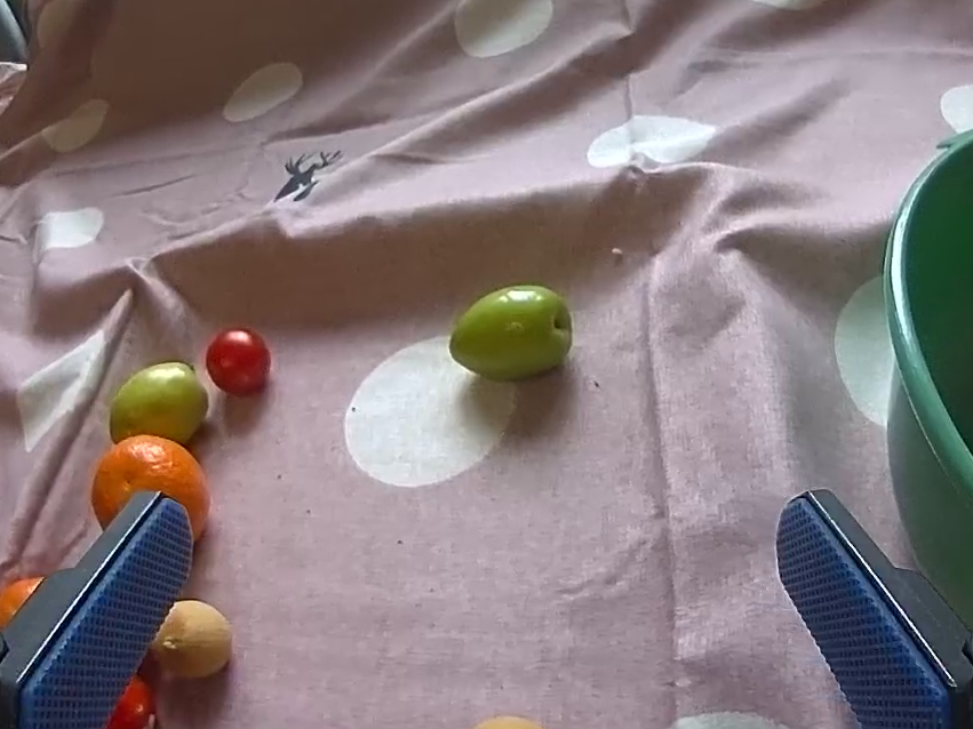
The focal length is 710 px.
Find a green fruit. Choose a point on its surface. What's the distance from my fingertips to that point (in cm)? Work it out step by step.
Where the fingertips would meet: pixel (494, 486), depth: about 12.9 cm
Green fruit: pixel (519, 329), depth: about 25.1 cm
Ahead = object depth - fingertip depth = 25.1 - 12.9 = 12.2 cm
Right of the fingertips: about 1.0 cm
Down from the fingertips: about -2.3 cm
Total distance = sqrt(ahead^2 + right^2 + down^2) = sqrt(12.2^2 + 1.0^2 + (-2.3)^2) = 12.5 cm
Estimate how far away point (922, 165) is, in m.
0.292
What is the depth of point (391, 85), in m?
0.448
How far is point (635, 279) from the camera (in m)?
0.275
